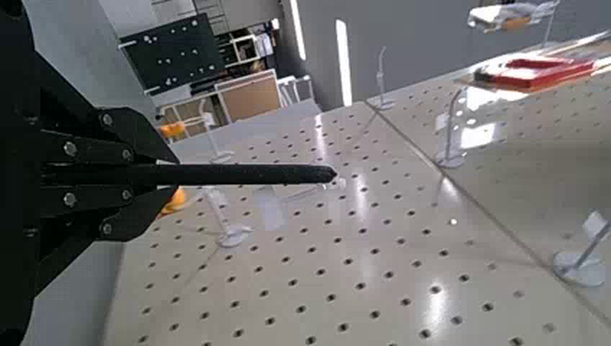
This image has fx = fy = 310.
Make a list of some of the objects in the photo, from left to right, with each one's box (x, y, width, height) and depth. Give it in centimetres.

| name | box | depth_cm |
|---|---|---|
| black perforated board | [121, 13, 104, 82] | 419.7 |
| orange plastic object | [160, 121, 26, 17] | 43.3 |
| white round-base stand | [210, 151, 25, 13] | 49.7 |
| white round-base stand | [216, 223, 38, 25] | 36.0 |
| clear plastic piece | [320, 176, 27, 14] | 40.2 |
| white round-base stand | [372, 95, 24, 16] | 53.1 |
| white round-base stand | [435, 148, 30, 21] | 39.5 |
| orange plastic object | [501, 17, 29, 13] | 47.4 |
| white round-base stand | [553, 251, 52, 36] | 25.8 |

